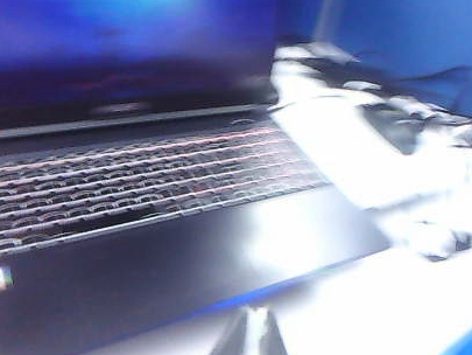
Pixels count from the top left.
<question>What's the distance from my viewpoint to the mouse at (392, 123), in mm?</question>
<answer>Roughly 653 mm.</answer>
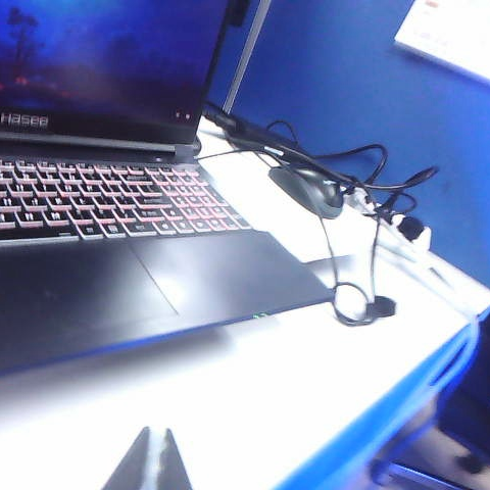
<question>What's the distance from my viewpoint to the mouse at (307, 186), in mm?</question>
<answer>Roughly 544 mm.</answer>
